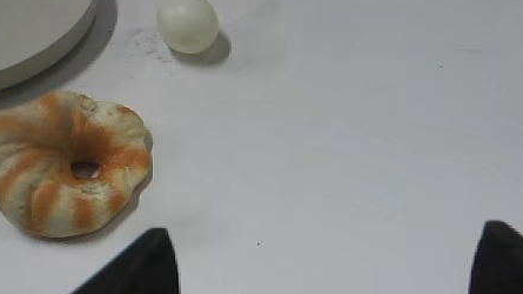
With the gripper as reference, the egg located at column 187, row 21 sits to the left.
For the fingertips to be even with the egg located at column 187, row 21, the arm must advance 350 millimetres.
